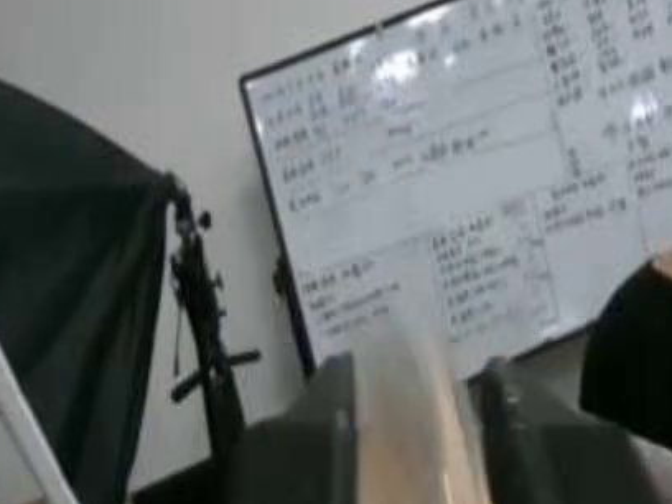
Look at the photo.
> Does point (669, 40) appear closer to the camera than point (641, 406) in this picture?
No
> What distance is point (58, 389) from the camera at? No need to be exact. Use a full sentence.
Point (58, 389) lies at roughly 1.2 m from the camera.
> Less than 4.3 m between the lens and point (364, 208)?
Yes
